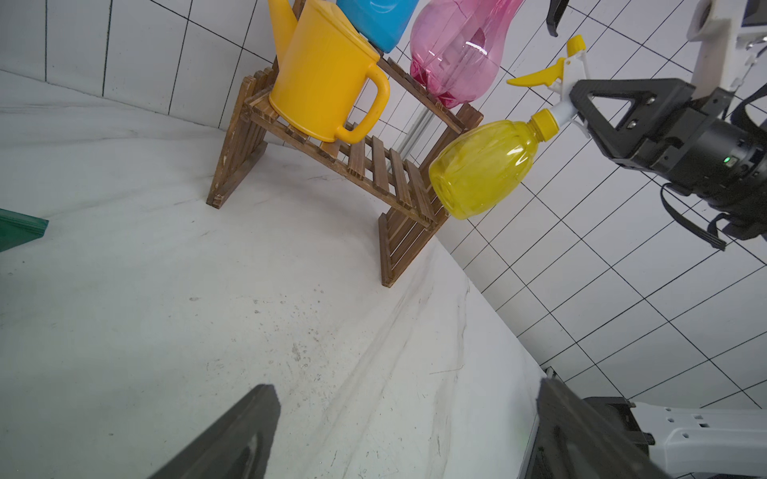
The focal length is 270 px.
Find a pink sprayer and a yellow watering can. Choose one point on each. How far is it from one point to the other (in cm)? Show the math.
Pink sprayer: pixel (459, 28), depth ~ 34.5 cm
Yellow watering can: pixel (326, 57), depth ~ 28.8 cm
Gap in the image plane ~ 17.1 cm
Depth gap = 34.5 - 28.8 = 5.7 cm
Distance = sqrt(gap in the image plane**2 + depth gap**2) = sqrt(17.1**2 + 5.7**2) = 18.0 cm
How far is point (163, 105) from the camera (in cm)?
42.6
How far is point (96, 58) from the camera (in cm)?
35.4
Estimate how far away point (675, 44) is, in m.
0.531
